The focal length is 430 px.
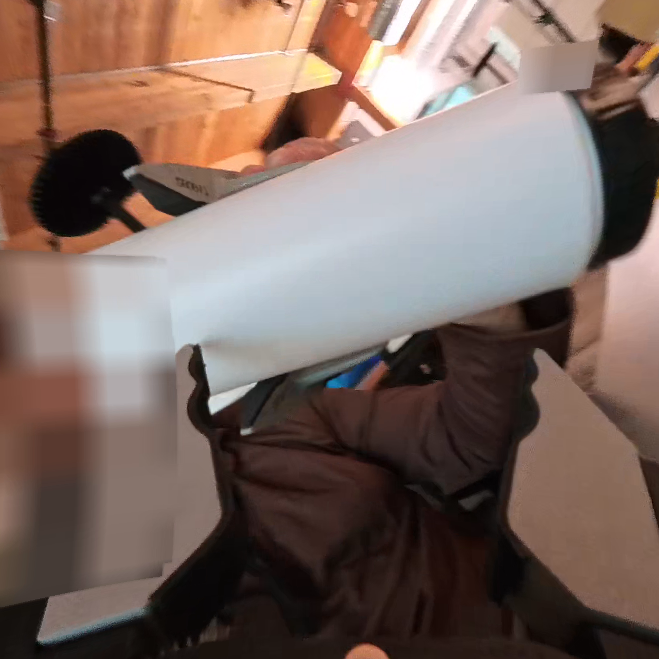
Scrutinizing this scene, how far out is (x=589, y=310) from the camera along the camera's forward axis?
457 mm

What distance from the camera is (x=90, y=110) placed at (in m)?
3.184

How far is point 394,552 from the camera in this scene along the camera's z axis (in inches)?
13.97

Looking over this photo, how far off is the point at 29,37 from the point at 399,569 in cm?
356.9

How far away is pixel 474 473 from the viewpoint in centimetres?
41.9

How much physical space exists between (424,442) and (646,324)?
0.228m

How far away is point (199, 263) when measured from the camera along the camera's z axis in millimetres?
142

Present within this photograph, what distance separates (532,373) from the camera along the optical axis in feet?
0.360

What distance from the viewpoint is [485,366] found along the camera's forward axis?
1.066 ft

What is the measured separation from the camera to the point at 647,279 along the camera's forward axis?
0.377 metres

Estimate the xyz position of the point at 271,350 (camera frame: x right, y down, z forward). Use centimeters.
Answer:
(-1.9, 0.9, 14.9)

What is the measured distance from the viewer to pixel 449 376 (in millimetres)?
381

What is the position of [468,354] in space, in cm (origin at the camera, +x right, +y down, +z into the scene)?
(11.2, 2.3, 32.7)

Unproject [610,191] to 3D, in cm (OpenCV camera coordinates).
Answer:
(8.2, -3.9, 12.3)

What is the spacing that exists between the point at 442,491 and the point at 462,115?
40.7 centimetres
